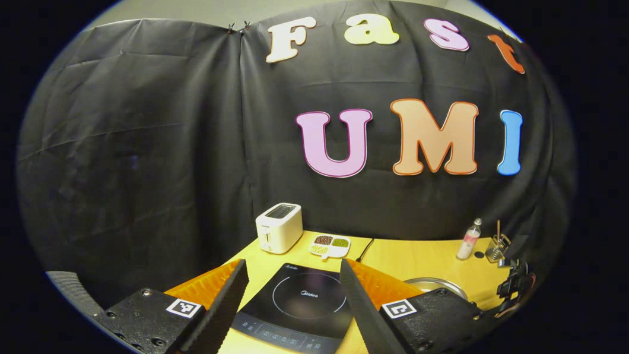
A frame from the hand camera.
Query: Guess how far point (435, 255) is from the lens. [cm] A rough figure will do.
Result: 55cm.
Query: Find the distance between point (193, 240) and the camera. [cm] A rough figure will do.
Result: 63cm.
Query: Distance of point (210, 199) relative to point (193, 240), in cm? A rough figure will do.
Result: 22cm.
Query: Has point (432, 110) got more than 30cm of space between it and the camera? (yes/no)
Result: Yes.
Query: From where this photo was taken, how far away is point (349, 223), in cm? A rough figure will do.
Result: 76cm.
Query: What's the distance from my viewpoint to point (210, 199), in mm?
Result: 700mm.
